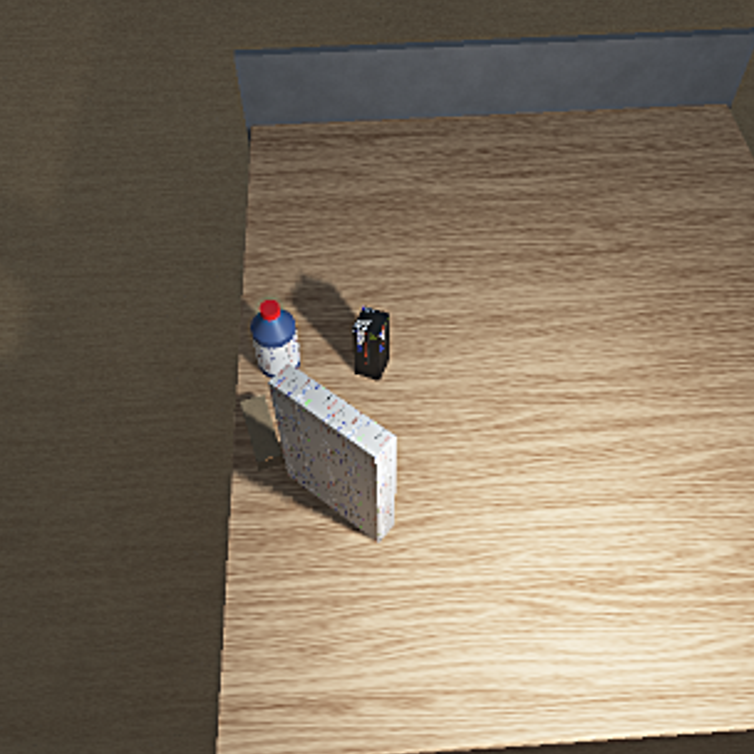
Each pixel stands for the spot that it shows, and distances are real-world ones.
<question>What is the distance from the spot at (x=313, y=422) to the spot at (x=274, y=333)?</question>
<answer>26.3 cm</answer>
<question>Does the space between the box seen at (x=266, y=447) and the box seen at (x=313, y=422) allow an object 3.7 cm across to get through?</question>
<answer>No</answer>
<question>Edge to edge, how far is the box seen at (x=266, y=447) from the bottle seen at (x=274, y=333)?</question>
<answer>4.6 cm</answer>
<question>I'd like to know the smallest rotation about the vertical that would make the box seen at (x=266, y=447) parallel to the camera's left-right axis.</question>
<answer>71°</answer>
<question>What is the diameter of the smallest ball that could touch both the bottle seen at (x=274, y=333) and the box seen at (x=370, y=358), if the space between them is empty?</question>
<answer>9.2 cm</answer>
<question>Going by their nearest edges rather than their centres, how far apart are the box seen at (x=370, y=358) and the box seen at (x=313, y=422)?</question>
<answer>16.5 cm</answer>
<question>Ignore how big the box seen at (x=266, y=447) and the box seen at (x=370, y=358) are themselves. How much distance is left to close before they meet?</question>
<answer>14.8 cm</answer>
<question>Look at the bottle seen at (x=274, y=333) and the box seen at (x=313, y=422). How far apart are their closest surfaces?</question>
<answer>14.5 cm</answer>
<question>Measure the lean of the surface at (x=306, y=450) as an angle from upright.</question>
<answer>0°</answer>
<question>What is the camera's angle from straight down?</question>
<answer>33°</answer>
